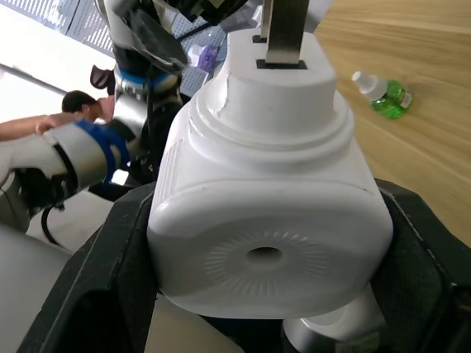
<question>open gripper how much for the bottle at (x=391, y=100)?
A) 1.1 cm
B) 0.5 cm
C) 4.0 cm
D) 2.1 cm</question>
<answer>C</answer>
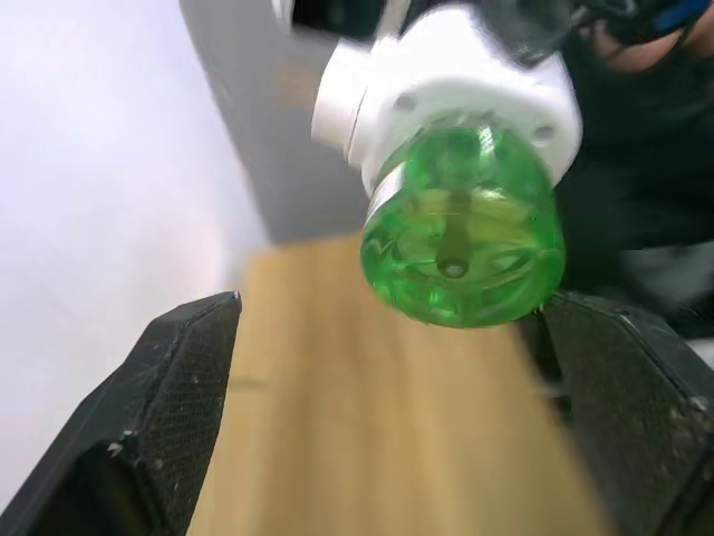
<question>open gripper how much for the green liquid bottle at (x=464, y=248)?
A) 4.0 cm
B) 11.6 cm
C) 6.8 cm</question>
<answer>A</answer>
